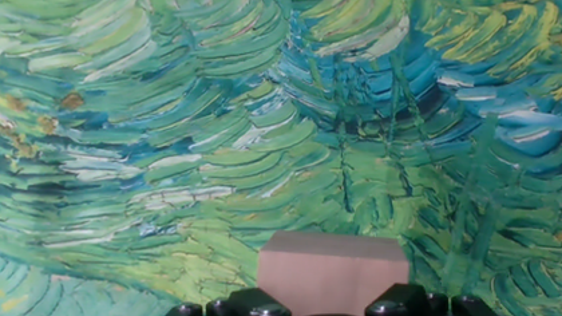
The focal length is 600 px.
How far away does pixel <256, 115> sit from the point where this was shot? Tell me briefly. Looks like 0.376 metres.
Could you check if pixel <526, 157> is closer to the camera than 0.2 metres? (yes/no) no
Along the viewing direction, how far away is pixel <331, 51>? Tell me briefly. Somewhere near 0.369 metres.
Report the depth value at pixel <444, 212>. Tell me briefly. About 0.367 metres from the camera.
